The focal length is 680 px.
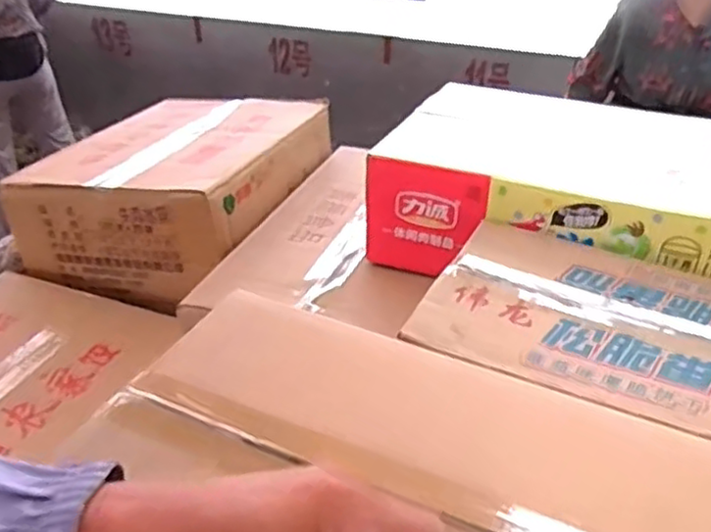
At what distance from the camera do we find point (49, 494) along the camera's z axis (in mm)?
291

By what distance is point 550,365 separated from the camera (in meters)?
0.518

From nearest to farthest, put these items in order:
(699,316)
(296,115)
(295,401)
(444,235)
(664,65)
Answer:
(295,401) → (699,316) → (444,235) → (296,115) → (664,65)

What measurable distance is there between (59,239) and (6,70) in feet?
6.370

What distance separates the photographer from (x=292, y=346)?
0.457 metres

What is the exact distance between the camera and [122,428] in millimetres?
412

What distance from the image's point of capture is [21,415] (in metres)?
0.715

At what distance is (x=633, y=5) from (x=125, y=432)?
1.927 meters

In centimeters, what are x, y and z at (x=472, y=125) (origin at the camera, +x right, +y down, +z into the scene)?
(14.4, -17.1, 83.9)

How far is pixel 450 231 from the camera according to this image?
0.737 m

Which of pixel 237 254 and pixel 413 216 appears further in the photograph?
pixel 237 254

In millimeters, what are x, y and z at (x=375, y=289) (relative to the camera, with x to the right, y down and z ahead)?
(22, 26, 753)

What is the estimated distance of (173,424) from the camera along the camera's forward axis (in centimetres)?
41.7

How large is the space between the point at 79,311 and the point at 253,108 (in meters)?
0.432

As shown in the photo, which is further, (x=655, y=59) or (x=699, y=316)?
(x=655, y=59)

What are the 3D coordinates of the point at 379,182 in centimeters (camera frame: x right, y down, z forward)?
(2.6, -8.9, 74.3)

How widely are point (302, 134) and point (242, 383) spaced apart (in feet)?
2.083

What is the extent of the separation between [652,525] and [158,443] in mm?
283

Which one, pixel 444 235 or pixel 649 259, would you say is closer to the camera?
pixel 649 259

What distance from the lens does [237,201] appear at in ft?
2.809

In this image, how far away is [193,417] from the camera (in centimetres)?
42.4

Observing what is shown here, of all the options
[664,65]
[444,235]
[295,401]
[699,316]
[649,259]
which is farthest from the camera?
[664,65]

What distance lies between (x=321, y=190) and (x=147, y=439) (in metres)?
0.635
